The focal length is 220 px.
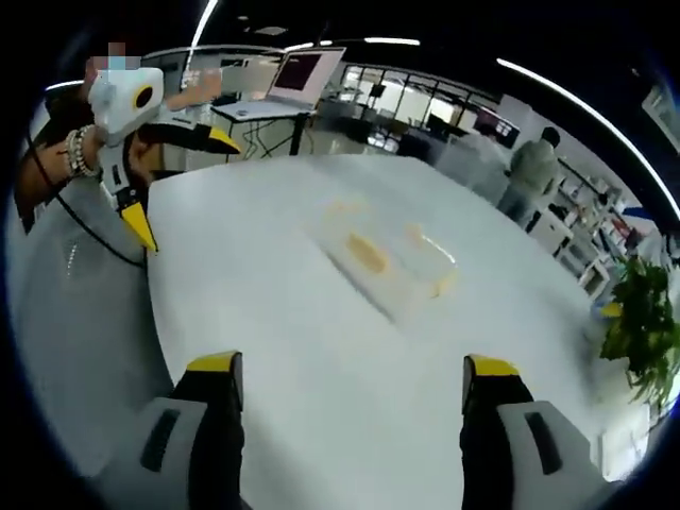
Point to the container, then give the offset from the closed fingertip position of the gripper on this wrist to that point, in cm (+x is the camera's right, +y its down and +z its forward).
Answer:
(388,255), offset (5.7, -6.0, 25.3)

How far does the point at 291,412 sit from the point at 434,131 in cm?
533.9

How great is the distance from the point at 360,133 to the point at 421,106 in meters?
1.615

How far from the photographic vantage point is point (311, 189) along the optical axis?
1.634ft

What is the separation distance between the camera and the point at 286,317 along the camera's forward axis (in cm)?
24.6

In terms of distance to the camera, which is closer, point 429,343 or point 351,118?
point 429,343

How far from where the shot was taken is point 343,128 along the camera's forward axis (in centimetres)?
454.0

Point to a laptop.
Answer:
(287, 85)

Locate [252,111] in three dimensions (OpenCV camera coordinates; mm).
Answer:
(-280, -428, 508)

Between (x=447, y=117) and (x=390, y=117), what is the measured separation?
1350 mm

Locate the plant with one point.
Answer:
[638, 319]

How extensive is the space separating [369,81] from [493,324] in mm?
6133

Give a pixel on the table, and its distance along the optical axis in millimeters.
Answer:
(319, 404), 181 millimeters

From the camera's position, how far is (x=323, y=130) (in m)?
4.652

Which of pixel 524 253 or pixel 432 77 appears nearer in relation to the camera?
pixel 524 253

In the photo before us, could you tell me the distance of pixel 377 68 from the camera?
4.161 m

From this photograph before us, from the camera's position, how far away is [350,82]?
4.528 metres

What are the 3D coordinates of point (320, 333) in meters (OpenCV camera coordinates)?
(-0.032, 0.084, 0.243)

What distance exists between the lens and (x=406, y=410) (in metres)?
0.191

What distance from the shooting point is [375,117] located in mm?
4340

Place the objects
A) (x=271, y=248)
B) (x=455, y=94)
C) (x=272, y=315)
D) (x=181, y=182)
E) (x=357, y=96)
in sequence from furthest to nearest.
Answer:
(x=357, y=96)
(x=455, y=94)
(x=181, y=182)
(x=271, y=248)
(x=272, y=315)
